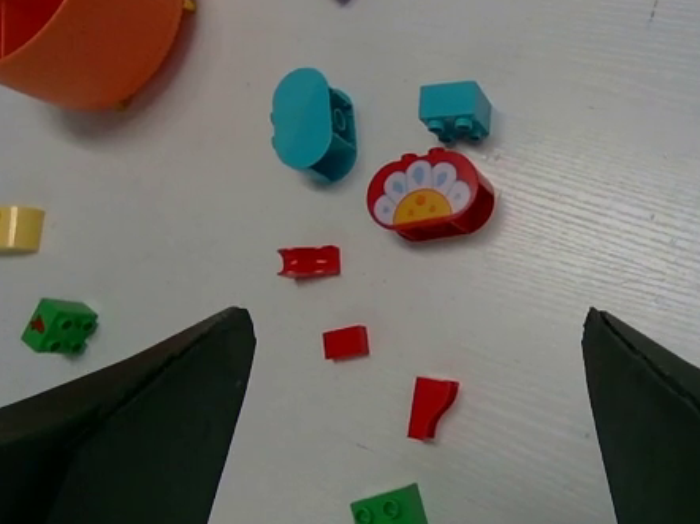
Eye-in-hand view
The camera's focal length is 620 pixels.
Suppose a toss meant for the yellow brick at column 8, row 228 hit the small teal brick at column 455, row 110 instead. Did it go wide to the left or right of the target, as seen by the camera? Right.
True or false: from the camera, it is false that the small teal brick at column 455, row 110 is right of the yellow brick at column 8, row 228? False.
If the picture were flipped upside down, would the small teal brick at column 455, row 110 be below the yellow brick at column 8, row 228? Yes.
